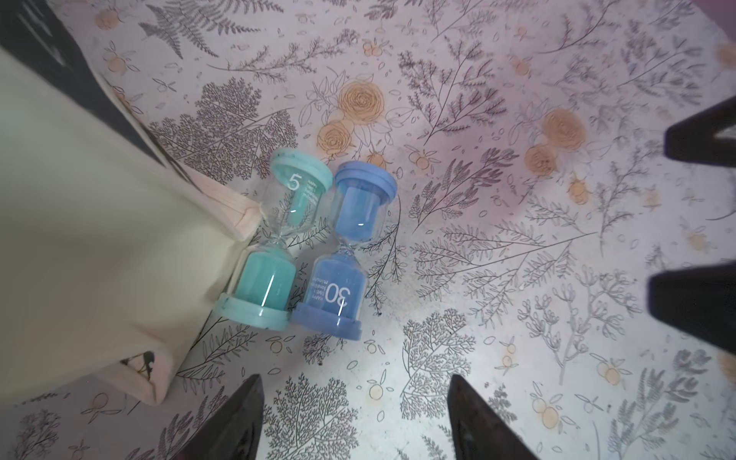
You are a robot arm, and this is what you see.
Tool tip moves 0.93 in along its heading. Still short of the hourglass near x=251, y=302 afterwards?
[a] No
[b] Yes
[b]
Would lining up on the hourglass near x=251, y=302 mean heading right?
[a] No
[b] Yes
[a]
